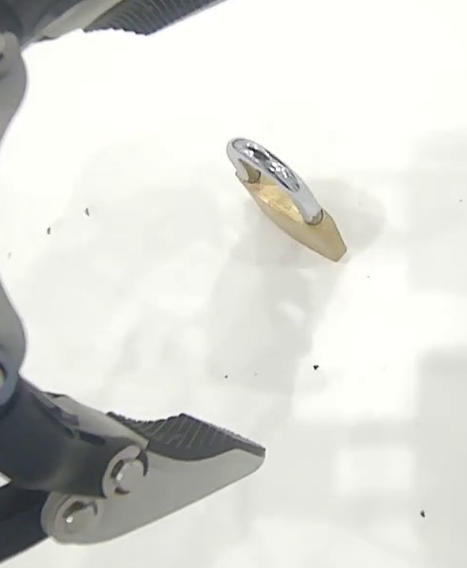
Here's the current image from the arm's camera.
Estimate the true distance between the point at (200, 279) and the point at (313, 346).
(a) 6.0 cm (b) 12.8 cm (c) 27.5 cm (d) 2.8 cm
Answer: a
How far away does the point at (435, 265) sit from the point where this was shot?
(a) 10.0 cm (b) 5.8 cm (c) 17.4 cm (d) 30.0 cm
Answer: c
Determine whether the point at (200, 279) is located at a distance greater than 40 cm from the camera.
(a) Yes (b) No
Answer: b
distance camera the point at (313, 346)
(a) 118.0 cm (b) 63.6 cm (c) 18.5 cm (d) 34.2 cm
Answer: c
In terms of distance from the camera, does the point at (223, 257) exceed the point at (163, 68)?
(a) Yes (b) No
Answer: b
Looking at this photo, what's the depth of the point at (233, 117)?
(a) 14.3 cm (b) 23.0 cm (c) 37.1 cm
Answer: b
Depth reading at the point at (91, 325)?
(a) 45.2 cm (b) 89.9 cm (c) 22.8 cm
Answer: c
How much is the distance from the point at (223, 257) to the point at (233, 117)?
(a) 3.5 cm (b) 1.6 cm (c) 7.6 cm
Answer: c
